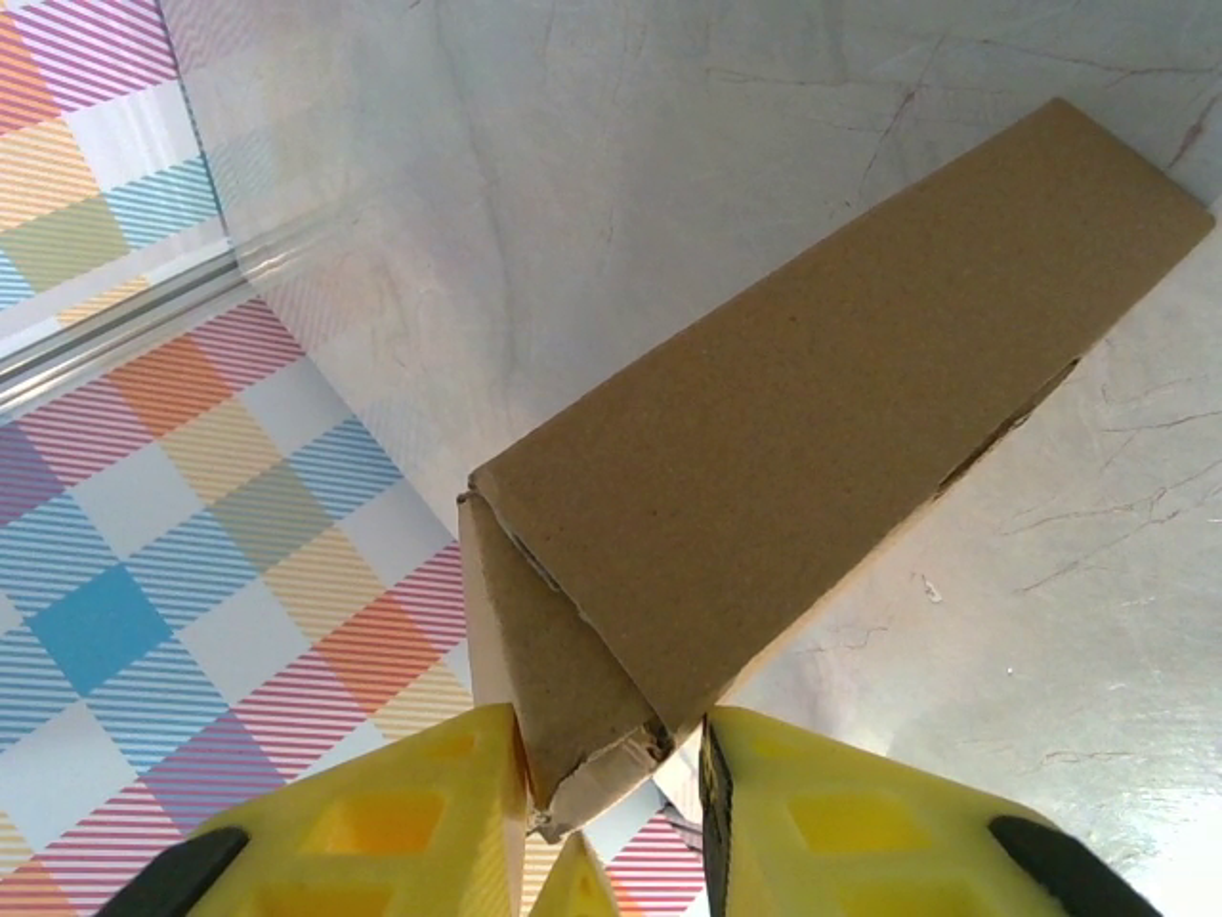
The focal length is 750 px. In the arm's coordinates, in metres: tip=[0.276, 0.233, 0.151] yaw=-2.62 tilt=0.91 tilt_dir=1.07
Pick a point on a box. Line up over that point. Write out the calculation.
Box: pixel (652, 539)
Going straight down, the gripper lands at: (614, 744)
Error right in the image ≈ -0.010 m (measured parallel to the ground, though from here the point appears right of the landing spot)
Error up in the image ≈ 0.016 m
Image right, in the arm's axes = (cos(yaw), sin(yaw)) = (cos(-2.62), sin(-2.62)) = (-0.867, -0.498)
Image up, in the arm's axes = (-sin(yaw), cos(yaw)) = (0.498, -0.867)
Move = error right × image right + error up × image up = -0.010 × (-0.867, -0.498) + 0.016 × (0.498, -0.867) = (0.017, -0.009) m
Target = tip + move = (0.276, 0.233) + (0.017, -0.009) = (0.293, 0.224) m
Distance to move = √(0.017² + (-0.009)²) = 0.019 m
Lined up before moving (within 0.02 m)? 0.019 < 0.02, so yes
